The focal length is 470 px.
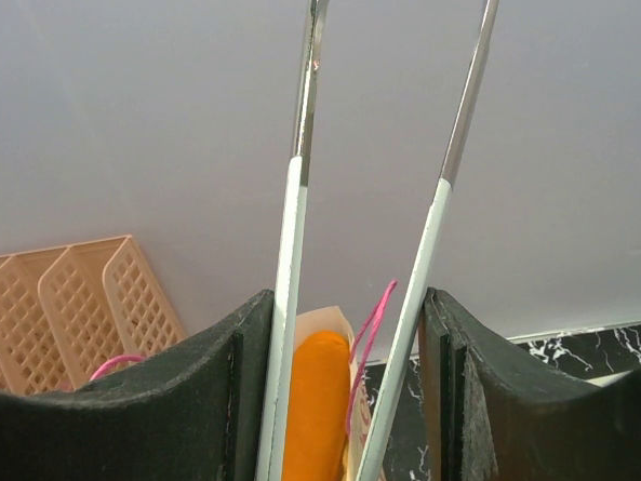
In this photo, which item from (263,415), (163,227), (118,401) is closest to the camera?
(118,401)

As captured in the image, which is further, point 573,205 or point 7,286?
point 7,286

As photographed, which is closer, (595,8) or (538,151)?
(595,8)

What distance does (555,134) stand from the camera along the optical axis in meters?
0.517

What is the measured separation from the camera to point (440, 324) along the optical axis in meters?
0.113

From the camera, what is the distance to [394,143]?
54.2 cm

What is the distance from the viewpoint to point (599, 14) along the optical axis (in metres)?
0.447

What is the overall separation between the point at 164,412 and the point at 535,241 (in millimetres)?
609

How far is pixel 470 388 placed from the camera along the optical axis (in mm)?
85

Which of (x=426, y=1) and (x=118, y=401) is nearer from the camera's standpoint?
(x=118, y=401)

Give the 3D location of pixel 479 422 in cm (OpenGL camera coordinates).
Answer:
(2.8, -3.2, -7.9)

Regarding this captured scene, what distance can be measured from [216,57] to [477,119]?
0.957 ft

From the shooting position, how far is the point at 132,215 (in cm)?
62.6

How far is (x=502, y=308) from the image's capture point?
66.0 cm

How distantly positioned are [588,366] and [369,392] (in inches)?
11.99

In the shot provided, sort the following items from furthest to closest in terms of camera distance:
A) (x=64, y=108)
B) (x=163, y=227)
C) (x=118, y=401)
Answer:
(x=163, y=227), (x=64, y=108), (x=118, y=401)

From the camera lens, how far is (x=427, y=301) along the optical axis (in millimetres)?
140

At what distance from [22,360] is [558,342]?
723 mm

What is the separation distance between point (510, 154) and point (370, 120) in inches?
6.77

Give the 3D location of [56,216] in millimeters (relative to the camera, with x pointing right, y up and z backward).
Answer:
(-333, 30, -636)

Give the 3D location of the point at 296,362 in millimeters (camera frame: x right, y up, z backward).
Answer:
(-19, -106, -408)

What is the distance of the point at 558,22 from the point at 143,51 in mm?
432

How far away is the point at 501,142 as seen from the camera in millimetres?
529
